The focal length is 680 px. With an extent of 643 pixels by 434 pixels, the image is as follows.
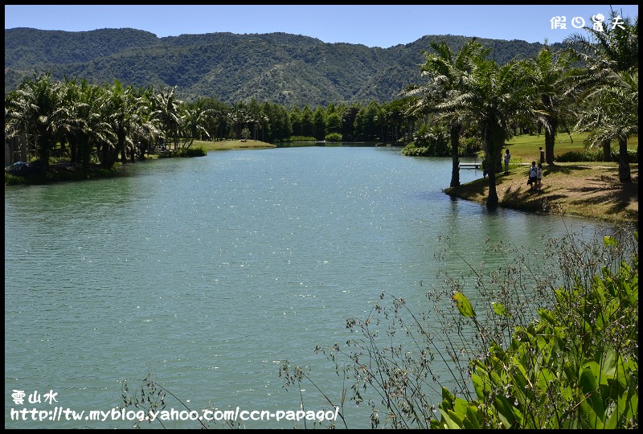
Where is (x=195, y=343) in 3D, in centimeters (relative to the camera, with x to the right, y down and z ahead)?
(-250, 252, 1361)

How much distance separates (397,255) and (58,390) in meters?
13.3

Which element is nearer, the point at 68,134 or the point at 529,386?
the point at 529,386

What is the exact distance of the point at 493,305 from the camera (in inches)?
332

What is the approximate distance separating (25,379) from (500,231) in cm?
1899

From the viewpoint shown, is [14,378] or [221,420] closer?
[221,420]

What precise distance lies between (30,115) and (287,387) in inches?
2018

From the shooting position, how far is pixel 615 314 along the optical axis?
8039mm

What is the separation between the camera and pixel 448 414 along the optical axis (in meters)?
6.07

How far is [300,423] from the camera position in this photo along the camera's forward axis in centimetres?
959

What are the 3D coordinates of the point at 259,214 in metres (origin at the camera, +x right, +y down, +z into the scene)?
(-3.13, -0.10, 34.34)

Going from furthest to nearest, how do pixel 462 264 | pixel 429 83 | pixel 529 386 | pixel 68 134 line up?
pixel 68 134, pixel 429 83, pixel 462 264, pixel 529 386

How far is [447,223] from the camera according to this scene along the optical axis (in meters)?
29.1

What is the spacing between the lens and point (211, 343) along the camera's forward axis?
13602 millimetres

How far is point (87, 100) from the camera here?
61.2 m

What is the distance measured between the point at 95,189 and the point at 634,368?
4640 cm

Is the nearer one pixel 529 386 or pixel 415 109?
pixel 529 386

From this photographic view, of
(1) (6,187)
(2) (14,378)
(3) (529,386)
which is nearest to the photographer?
(3) (529,386)

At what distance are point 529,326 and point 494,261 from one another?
1199cm

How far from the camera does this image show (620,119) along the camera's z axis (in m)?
28.5

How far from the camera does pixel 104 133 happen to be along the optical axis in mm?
63188

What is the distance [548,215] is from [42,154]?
42.1 m

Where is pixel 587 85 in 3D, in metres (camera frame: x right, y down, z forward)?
(13.65, -6.73, 35.03)
